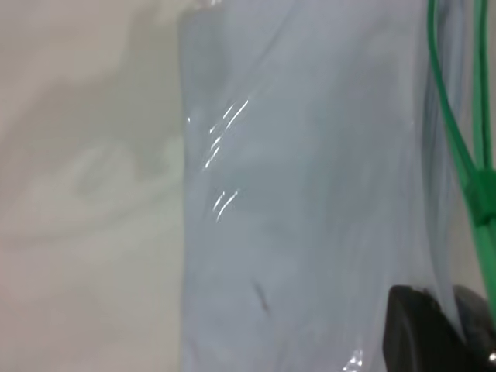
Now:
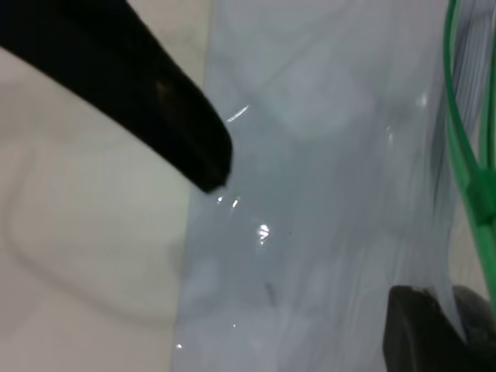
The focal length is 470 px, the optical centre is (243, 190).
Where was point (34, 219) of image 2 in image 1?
[16, 305]
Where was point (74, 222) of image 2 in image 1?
[47, 295]
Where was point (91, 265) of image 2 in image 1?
[69, 327]
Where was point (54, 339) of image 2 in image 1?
out of view
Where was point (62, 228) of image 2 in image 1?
[39, 303]
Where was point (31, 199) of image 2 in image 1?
[10, 289]
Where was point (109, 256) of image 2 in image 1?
[82, 313]
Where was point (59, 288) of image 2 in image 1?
[51, 357]
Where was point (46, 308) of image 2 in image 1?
out of view
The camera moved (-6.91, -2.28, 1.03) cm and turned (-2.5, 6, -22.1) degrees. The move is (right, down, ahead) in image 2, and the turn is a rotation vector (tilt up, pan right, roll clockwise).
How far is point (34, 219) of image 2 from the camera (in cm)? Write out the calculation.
In image 1: (16, 305)
Lens distortion: small
Corrected for the turn = (16, 305) rotated by (2.5, -6, 22.1) degrees = (-70, 182)
Disparity in x = -70 - 34 = -104 px
Pixels from centre = -70 - 243 = -313 px
Depth = (focal length * move right - pixels from centre * move ahead) / disparity = (470 * (-6.91) - (-313) * 1.03) / (-104) = (-3247.7 - (-322.39)) / (-104) = -2925.31 / (-104) = 28.1 cm
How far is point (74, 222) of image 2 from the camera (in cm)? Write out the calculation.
In image 1: (47, 295)
Lens distortion: small
Corrected for the turn = (47, 295) rotated by (2.5, -6, 22.1) degrees = (-34, 184)
Disparity in x = -34 - 74 = -108 px
Pixels from centre = -34 - 243 = -277 px
Depth = (focal length * move right - pixels from centre * move ahead) / disparity = (470 * (-6.91) - (-277) * 1.03) / (-108) = (-3247.7 - (-285.31)) / (-108) = -2962.39 / (-108) = 27.4 cm
